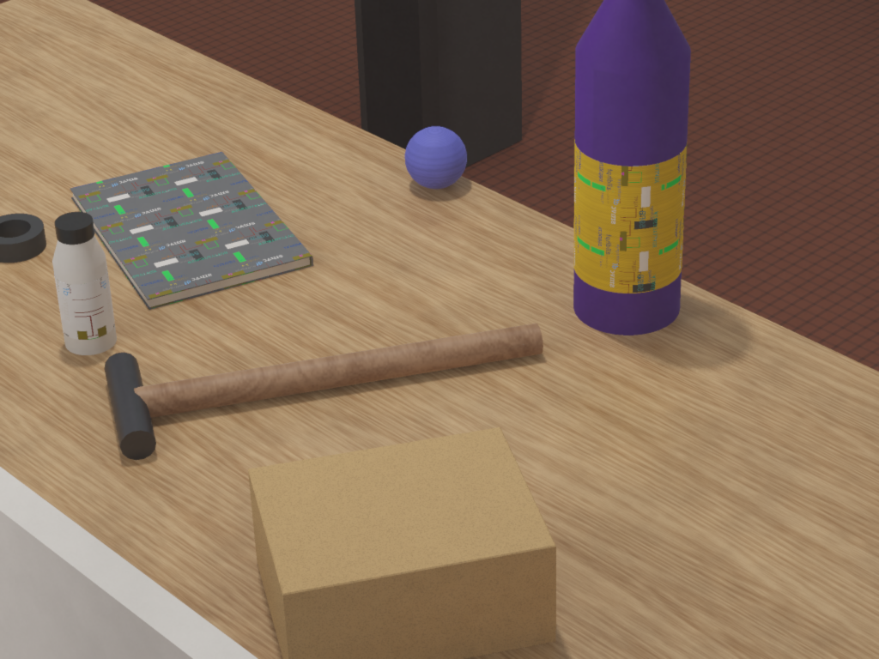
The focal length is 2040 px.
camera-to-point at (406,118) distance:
3.16 meters
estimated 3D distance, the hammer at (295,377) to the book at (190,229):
0.27 meters
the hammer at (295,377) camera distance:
1.57 meters
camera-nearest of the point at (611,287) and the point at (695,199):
the point at (611,287)
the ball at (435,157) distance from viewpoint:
1.83 meters
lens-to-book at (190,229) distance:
1.79 meters
